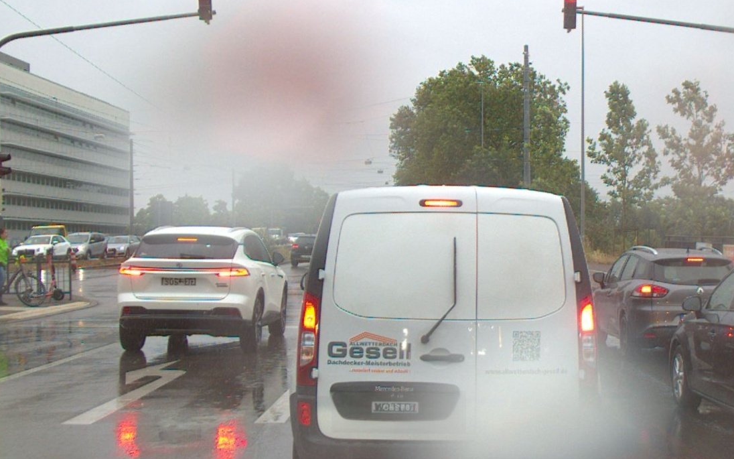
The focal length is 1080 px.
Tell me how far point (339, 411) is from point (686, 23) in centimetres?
1908

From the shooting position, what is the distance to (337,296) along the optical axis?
579cm

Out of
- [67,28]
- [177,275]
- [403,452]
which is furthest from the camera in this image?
[67,28]

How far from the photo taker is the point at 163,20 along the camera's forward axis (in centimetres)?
2334

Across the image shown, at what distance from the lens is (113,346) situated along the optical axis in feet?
51.0

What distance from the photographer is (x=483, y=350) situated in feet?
18.7

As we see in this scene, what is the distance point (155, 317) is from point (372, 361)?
29.7 feet

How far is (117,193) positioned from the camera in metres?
14.3

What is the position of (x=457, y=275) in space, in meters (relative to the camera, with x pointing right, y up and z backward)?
(0.48, -0.23, -5.75)

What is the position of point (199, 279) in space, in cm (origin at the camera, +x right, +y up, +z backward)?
(-216, -62, -1438)

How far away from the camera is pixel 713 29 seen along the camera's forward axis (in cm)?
2263

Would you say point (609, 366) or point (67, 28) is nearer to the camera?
point (609, 366)

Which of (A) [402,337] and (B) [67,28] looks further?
(B) [67,28]

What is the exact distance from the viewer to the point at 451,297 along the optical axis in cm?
573

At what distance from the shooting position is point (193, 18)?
23320 millimetres

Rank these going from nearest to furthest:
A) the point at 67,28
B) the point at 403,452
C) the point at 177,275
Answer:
the point at 403,452
the point at 177,275
the point at 67,28

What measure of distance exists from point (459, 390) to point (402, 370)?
0.32 meters

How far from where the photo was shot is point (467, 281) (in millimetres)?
5718

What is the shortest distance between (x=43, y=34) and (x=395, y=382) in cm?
1976

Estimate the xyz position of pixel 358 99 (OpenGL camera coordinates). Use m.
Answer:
(-0.04, 0.66, -5.81)

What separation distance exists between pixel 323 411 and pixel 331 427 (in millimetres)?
101

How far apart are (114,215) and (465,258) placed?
943 cm

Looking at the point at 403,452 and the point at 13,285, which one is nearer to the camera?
the point at 403,452
